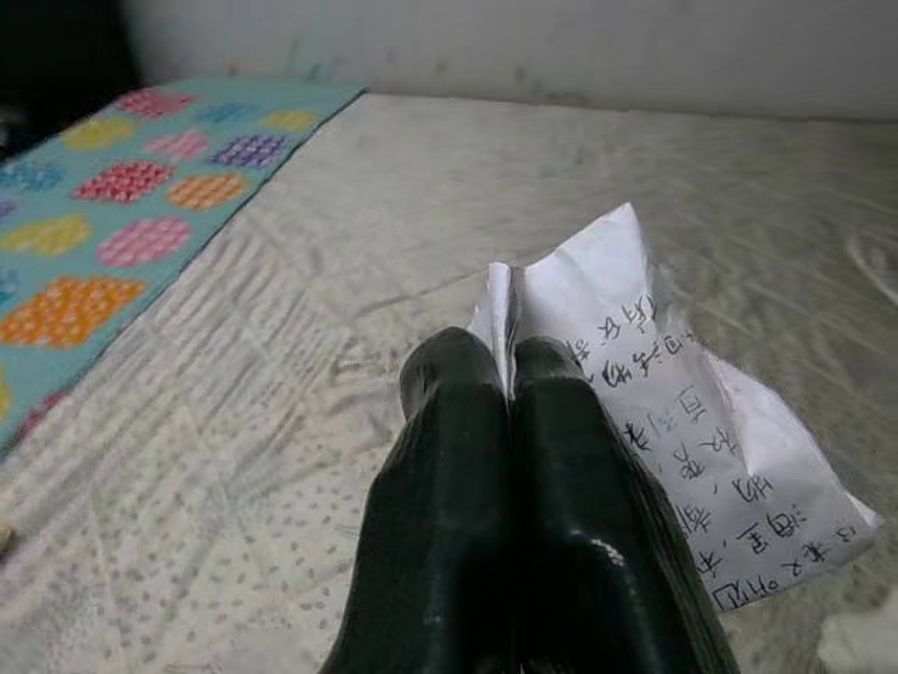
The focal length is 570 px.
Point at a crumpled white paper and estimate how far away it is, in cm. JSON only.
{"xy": [660, 420], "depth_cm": 10.2}
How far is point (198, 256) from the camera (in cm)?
78.1
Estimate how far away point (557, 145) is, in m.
1.063
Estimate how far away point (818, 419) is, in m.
0.553
